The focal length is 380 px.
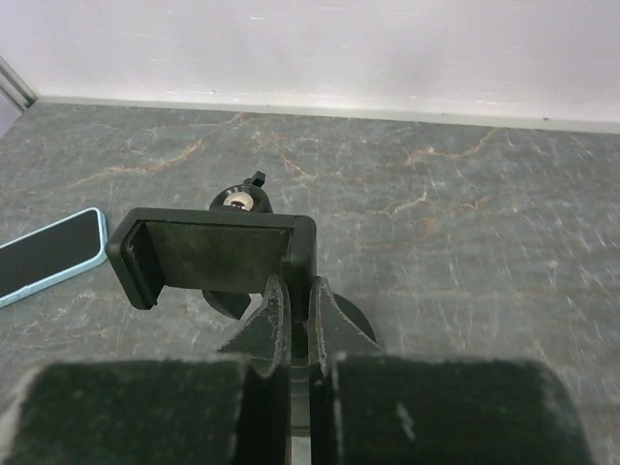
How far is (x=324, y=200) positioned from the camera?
38.8cm

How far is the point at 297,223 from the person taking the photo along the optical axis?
13.3 cm

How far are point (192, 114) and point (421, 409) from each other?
21.00 inches

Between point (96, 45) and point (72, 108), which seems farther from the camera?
point (72, 108)

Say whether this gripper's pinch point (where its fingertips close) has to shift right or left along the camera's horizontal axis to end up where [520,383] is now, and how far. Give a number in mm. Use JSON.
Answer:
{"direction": "right", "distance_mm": 21}

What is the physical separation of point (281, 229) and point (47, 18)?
1.901 ft

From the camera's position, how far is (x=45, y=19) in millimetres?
506

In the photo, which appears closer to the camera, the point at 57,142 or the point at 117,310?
the point at 117,310

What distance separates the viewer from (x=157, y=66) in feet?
1.698

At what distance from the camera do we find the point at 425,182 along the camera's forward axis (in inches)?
14.86

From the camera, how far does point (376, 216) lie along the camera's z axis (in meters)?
0.365

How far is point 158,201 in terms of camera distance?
1.407ft

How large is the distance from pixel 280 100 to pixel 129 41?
0.703 ft

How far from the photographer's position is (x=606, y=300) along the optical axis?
0.935 feet

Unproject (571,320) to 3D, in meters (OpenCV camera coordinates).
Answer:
(0.197, 0.065, 0.282)

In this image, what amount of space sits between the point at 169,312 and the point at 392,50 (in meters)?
0.352

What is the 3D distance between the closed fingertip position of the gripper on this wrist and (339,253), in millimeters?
203

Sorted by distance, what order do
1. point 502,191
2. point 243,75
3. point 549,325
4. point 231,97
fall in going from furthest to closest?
point 231,97
point 243,75
point 502,191
point 549,325

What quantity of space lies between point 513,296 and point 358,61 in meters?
0.297

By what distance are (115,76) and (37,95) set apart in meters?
0.202

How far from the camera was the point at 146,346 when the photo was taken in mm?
331

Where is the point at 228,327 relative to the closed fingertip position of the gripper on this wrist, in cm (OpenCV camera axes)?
(-6.7, 6.1, 17.8)

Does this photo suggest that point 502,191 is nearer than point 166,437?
No

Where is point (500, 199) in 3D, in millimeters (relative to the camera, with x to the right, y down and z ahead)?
(179, -32, 351)

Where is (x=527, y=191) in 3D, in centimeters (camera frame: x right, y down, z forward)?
(20.5, -3.9, 35.1)

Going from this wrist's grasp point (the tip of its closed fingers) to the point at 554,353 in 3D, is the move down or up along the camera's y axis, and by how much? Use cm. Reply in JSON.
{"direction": "down", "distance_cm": 6.6}

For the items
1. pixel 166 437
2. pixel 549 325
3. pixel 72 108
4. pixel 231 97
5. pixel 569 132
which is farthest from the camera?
pixel 72 108
